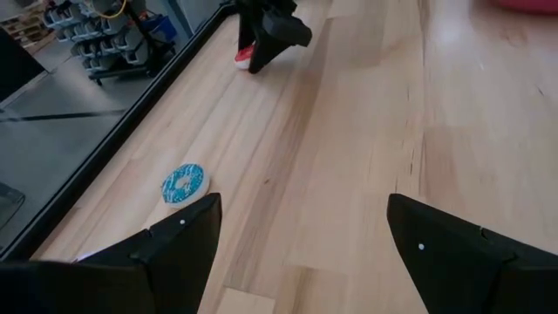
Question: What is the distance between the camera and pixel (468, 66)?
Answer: 27 centimetres.

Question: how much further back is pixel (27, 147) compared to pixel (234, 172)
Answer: 244 centimetres.

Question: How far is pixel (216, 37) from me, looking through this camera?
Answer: 55 centimetres.

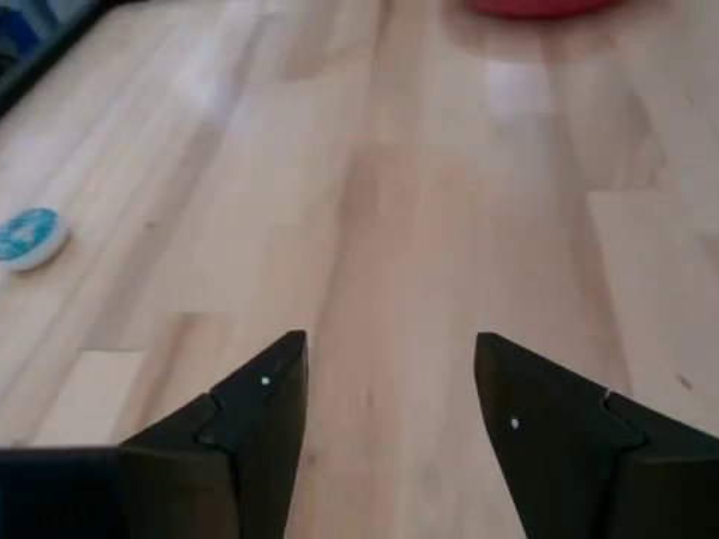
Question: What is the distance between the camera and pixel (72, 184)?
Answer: 37 centimetres.

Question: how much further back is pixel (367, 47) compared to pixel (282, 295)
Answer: 17 centimetres.

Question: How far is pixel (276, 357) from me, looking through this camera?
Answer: 9 centimetres.

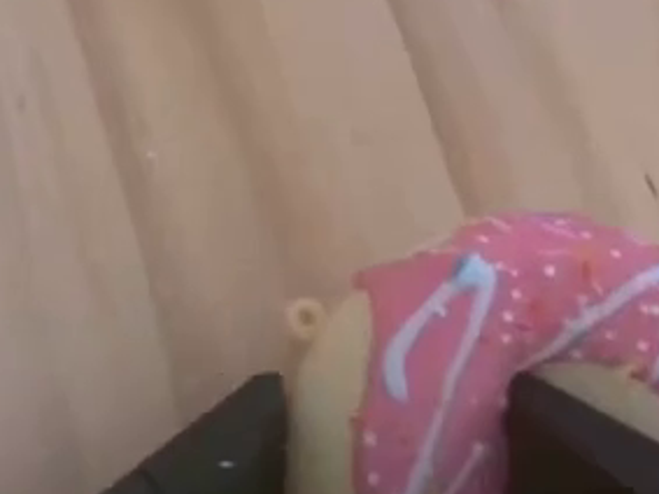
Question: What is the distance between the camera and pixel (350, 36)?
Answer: 14 centimetres.

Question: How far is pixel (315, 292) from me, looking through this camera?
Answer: 13 centimetres.

